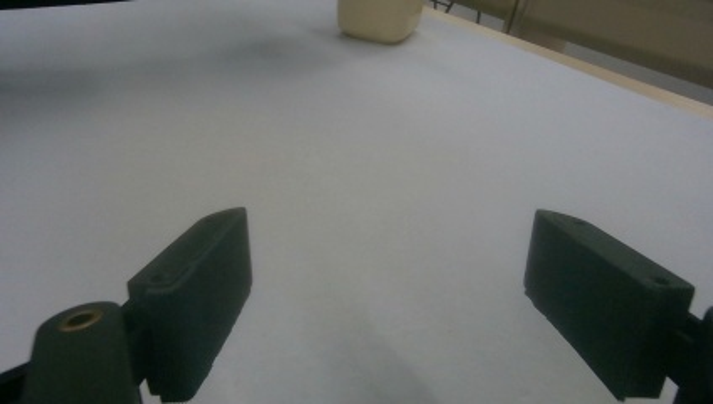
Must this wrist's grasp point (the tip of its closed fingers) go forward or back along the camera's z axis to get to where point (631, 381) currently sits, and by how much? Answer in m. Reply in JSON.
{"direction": "back", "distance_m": 0.041}

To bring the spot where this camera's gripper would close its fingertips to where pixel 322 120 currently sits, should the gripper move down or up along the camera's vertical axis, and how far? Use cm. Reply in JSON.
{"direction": "up", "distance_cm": 7.5}

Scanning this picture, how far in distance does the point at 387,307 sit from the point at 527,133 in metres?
0.211

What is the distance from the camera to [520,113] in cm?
33.2

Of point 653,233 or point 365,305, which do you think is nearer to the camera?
point 365,305

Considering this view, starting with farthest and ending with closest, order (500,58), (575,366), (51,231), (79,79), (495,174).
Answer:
1. (500,58)
2. (79,79)
3. (495,174)
4. (51,231)
5. (575,366)

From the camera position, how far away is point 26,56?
1.194 ft

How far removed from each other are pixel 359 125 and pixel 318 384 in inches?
8.08

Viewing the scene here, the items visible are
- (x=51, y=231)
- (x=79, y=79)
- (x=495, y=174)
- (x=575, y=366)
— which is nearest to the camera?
(x=575, y=366)

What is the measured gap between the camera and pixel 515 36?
178.4cm

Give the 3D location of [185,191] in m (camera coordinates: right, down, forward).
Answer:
(-0.111, -0.007, 0.238)

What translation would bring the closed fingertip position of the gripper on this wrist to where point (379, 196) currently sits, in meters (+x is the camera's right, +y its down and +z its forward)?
(0.007, -0.010, 0.133)

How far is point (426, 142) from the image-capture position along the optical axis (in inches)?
11.51

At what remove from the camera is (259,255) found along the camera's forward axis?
205 mm

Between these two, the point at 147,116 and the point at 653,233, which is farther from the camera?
the point at 147,116

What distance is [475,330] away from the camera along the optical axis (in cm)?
17.9

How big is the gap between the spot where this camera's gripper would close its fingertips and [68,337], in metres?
0.079

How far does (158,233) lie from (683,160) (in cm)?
39.3

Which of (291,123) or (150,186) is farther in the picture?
(291,123)

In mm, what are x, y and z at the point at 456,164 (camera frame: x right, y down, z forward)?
(76, -28, 274)

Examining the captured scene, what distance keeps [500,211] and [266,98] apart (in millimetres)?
219

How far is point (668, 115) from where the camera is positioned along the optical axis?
34.5 cm

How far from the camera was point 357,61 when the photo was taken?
0.392 m

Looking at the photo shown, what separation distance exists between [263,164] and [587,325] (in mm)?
223

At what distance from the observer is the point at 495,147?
0.293 m

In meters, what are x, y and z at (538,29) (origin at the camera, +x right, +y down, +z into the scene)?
(0.928, -0.872, 1.839)

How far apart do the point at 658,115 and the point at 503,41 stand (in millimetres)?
194
